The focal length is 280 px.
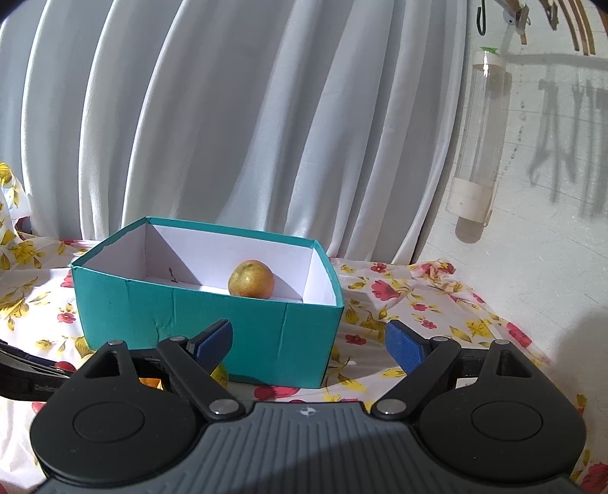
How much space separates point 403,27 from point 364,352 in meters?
0.680

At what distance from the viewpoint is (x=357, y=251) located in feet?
2.270

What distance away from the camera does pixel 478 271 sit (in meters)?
0.566

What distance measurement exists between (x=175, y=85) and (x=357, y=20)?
399 millimetres

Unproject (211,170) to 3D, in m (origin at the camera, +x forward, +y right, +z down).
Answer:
(0.519, -0.188, -0.169)

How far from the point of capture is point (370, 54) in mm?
479

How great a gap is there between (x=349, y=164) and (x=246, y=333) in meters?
0.445

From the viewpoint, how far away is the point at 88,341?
24.6cm

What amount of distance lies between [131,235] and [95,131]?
0.239 metres

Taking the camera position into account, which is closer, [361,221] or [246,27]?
[246,27]

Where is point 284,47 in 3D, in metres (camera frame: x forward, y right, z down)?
(0.448, -0.045, -0.411)

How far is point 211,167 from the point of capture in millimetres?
518

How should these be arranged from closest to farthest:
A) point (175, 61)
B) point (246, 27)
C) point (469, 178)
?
point (175, 61) → point (246, 27) → point (469, 178)

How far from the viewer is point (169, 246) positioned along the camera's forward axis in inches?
16.69

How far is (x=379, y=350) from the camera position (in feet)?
1.243

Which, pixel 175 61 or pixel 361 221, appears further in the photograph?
pixel 361 221

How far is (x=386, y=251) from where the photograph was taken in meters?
0.733

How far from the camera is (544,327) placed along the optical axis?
1.285 ft

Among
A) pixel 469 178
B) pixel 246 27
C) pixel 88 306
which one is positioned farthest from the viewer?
pixel 469 178

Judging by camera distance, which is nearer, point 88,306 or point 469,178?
point 88,306

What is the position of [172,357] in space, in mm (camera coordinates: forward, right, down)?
(76, -41, 31)

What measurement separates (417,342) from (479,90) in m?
0.639

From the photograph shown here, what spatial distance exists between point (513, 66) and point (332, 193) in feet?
1.835
